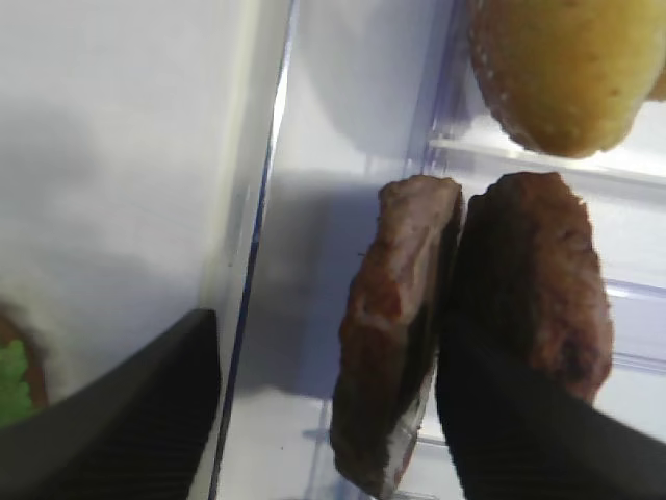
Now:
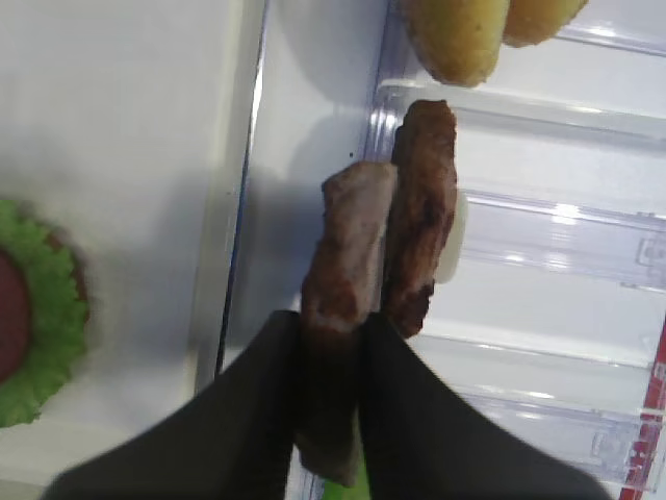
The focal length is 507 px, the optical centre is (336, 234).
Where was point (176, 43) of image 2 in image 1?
[166, 78]
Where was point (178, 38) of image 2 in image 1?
[169, 71]
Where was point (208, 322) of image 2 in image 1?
hidden
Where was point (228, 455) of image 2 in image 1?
on the gripper
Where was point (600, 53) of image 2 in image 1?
out of view
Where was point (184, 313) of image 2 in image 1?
hidden
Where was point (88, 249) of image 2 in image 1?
[51, 334]
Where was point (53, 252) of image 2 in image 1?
[2, 346]
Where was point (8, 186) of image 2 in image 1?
out of view
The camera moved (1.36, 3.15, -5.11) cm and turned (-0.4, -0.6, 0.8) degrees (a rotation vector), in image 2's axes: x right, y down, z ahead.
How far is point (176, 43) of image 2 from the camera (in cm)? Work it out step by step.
Same point in image 1: (166, 78)
Lens distortion: small
Without the rotation = (166, 78) rotated by (0.4, 0.6, -0.8) degrees = (169, 77)
Disparity in y = 77 - 43 = 34 px
Pixels from centre = 77 - 234 = -157 px
Depth = (focal length * move down - pixels from centre * move ahead) / disparity = (507 * 3.15 - (-157) * (-5.11)) / 34 = (1597.05 - 802.27) / 34 = 794.78 / 34 = 23.4 cm
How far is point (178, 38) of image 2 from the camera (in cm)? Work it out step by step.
Same point in image 1: (169, 71)
Lens distortion: small
Without the rotation = (169, 71) rotated by (0.4, 0.6, -0.8) degrees = (172, 70)
Disparity in y = 70 - 38 = 32 px
Pixels from centre = 70 - 234 = -164 px
Depth = (focal length * move down - pixels from centre * move ahead) / disparity = (507 * 3.15 - (-164) * (-5.11)) / 32 = (1597.05 - 838.04) / 32 = 759.01 / 32 = 23.7 cm
